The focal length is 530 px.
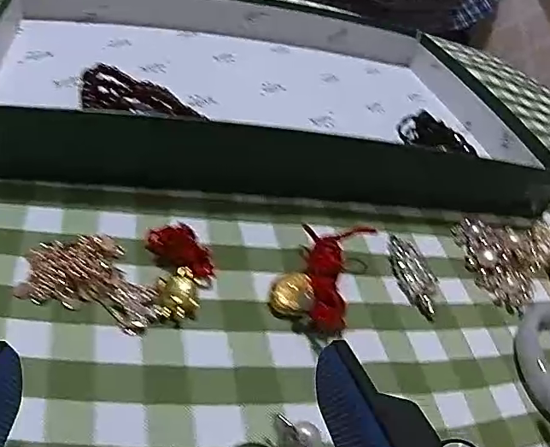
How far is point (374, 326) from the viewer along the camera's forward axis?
7.65 inches

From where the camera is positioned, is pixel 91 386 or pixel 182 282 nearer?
pixel 91 386

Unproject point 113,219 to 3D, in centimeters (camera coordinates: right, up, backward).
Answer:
(-6.3, 0.2, -19.9)

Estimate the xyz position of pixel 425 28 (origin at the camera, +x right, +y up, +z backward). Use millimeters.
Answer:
(419, 508, -1300)

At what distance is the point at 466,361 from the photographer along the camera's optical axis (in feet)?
0.632

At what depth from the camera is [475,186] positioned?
0.873 feet

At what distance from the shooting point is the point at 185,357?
160mm

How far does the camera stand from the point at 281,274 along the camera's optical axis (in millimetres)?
202

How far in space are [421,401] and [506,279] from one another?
8.9 centimetres

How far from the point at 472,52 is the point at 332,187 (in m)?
0.556

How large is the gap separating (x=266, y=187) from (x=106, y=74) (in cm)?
10.0

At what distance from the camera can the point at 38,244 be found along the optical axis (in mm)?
177

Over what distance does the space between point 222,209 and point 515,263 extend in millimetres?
145

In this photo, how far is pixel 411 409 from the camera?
0.093m

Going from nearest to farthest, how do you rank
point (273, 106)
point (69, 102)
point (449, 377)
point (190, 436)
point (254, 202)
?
point (190, 436), point (449, 377), point (254, 202), point (69, 102), point (273, 106)

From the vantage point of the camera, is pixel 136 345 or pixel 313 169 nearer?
pixel 136 345

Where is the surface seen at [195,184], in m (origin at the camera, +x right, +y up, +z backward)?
(-0.034, 0.017, -0.225)

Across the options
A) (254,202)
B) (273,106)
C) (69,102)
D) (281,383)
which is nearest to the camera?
(281,383)

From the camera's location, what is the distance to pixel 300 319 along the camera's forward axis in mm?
187

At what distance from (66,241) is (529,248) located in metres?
0.216

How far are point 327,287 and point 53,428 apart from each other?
105mm

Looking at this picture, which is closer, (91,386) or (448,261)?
(91,386)

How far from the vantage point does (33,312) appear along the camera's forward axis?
0.154 m
